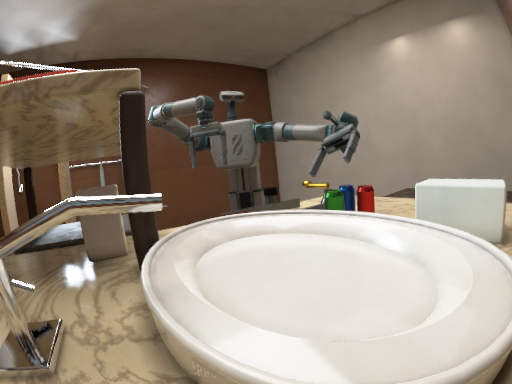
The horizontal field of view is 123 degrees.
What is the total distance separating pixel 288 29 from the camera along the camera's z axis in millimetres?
2260

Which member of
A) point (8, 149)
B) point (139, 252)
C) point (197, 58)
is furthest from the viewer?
point (197, 58)

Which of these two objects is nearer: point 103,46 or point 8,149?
point 8,149

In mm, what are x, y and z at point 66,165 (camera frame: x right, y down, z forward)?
(-1774, -248, 1732)

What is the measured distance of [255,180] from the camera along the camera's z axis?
162.5cm

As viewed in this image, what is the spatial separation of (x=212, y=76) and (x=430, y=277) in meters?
3.297

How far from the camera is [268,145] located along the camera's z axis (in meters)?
3.482

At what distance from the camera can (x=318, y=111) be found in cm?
272.5

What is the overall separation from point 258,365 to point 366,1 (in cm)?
269.9

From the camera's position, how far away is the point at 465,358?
0.090 metres

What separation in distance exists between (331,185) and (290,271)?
8.256 feet

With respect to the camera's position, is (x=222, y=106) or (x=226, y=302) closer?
(x=226, y=302)

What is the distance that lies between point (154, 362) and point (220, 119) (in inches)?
122.11

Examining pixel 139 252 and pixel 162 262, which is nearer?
pixel 162 262

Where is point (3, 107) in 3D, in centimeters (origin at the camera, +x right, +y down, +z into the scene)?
(-53.9, -18.0, 27.8)

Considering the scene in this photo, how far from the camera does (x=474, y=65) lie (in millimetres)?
1137

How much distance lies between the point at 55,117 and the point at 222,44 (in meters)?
2.600

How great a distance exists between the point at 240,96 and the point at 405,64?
5.287 ft

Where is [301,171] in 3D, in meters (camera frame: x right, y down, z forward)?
(0.610, -0.275, 3.149)

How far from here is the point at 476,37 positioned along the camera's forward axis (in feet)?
3.374

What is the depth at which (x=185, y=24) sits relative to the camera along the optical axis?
1.940 meters

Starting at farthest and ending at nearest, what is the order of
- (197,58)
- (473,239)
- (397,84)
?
(197,58) > (397,84) > (473,239)

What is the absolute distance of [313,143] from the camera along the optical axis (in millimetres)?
2887
